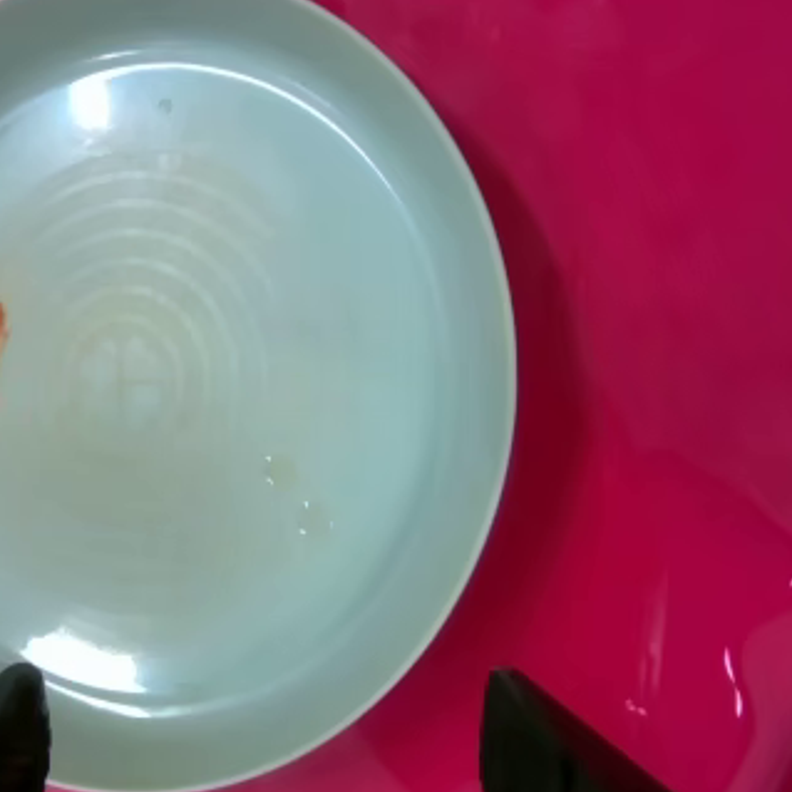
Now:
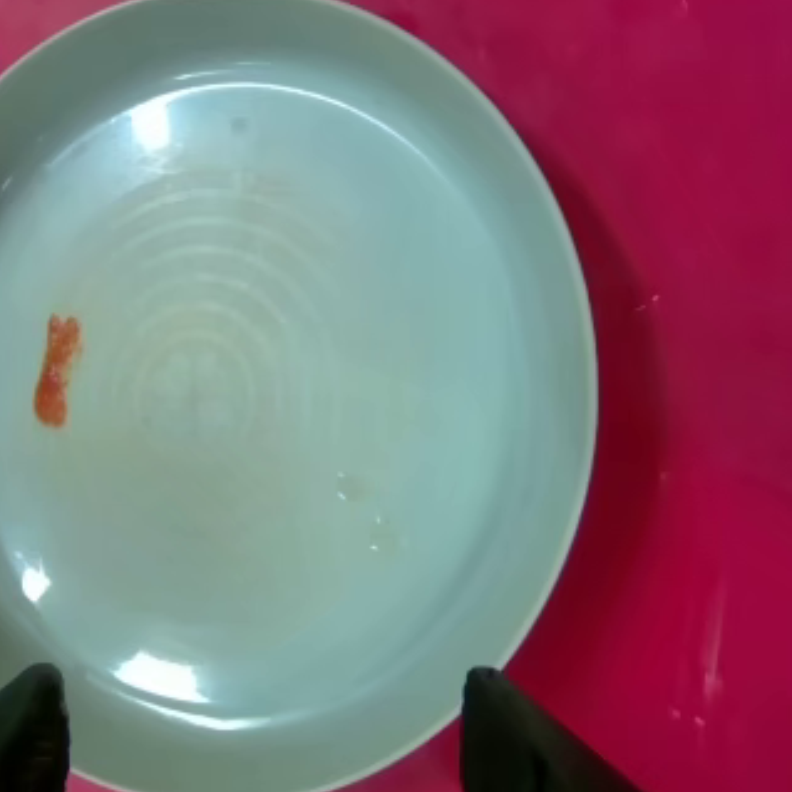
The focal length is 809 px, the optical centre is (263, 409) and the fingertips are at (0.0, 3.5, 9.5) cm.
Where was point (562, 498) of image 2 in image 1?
[482, 480]
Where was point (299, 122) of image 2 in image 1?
[228, 105]
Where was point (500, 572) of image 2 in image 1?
[423, 554]
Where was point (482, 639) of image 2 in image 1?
[408, 621]
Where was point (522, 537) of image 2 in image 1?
[444, 520]
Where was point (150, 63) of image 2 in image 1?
[76, 40]
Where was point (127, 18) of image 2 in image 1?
out of view
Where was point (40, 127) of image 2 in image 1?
out of view
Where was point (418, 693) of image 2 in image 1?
[344, 678]
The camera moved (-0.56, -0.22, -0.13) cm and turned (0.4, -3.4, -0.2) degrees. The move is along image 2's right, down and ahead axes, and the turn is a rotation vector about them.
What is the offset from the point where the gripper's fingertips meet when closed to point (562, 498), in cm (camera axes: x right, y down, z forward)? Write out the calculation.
In image 1: (482, 480)
Lens distortion: small
Corrected for the turn = (482, 480) rotated by (-0.4, 3.4, 0.2) degrees = (534, 488)
Shift in x = 534 - 562 = -28 px
Pixels from centre = 534 - 263 = 271 px
Depth = (focal length * move right - pixels from centre * move ahead) / shift = (809 * (-0.56) - 271 * (-0.13)) / (-28) = (-453.04 - (-35.23)) / (-28) = -417.81 / (-28) = 14.9 cm
Right of the camera = (x - centre x) * depth / focal length = (562 - 263) * 14.9 / 809 = 5.5 cm
Down from the camera = (y - centre y) * depth / focal length = (498 - 409) * 14.9 / 809 = 1.6 cm
From the fingertips = (right, down, depth) - fingertips = (5.5, 1.6, 14.9) - (0.0, 3.5, 9.5) = (5.5, -1.9, 5.4) cm
Between the fingers? no
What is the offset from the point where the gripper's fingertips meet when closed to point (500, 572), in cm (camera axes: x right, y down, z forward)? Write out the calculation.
In image 1: (423, 554)
Lens distortion: small
Corrected for the turn = (423, 554) rotated by (-0.4, 3.4, 0.2) degrees = (473, 563)
Shift in x = 473 - 500 = -27 px
Pixels from centre = 473 - 263 = 210 px
Depth = (focal length * move right - pixels from centre * move ahead) / shift = (809 * (-0.56) - 210 * (-0.13)) / (-27) = (-453.04 - (-27.3)) / (-27) = -425.74 / (-27) = 15.8 cm
Right of the camera = (x - centre x) * depth / focal length = (500 - 263) * 15.8 / 809 = 4.6 cm
Down from the camera = (y - centre y) * depth / focal length = (572 - 409) * 15.8 / 809 = 3.2 cm
From the fingertips = (right, down, depth) - fingertips = (4.6, 3.2, 15.8) - (0.0, 3.5, 9.5) = (4.6, -0.3, 6.3) cm
Between the fingers? no
